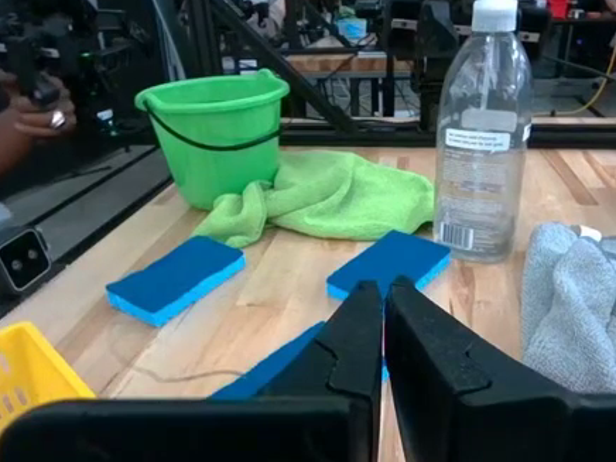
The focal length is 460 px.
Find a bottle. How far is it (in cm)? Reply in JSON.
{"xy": [486, 89], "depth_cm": 35.6}
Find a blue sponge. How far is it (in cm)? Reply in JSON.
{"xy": [154, 293], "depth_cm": 37.6}
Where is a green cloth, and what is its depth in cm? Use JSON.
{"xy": [339, 197], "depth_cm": 51.8}
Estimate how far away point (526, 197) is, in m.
0.543
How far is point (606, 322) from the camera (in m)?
0.306
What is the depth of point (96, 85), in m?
0.771
